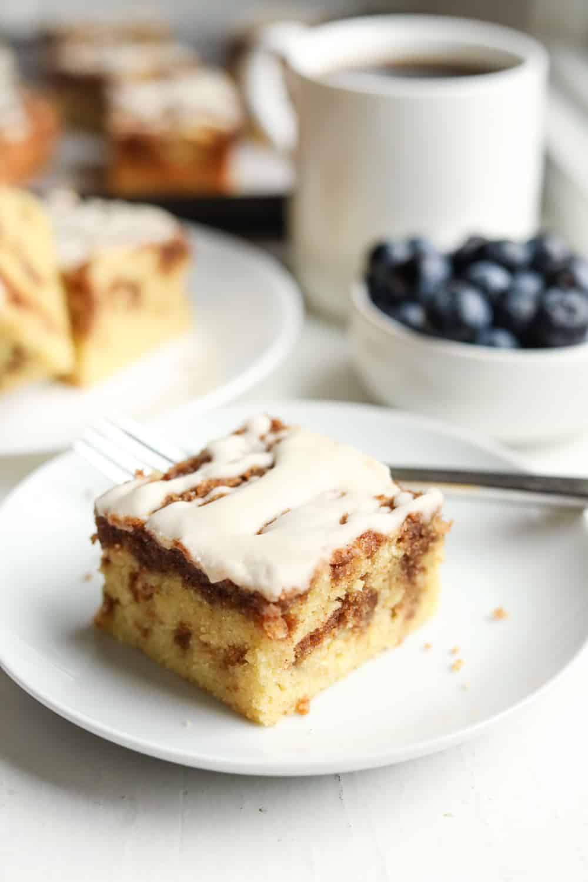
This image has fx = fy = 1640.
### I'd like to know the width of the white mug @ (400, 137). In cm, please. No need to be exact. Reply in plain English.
Somewhere near 8 cm.

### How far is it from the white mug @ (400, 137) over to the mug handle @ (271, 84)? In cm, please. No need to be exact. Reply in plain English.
My estimate is 10 cm.

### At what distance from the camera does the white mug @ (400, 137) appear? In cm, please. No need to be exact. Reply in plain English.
The depth is 49 cm.

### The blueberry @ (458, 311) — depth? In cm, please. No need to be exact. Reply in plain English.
Close to 43 cm.

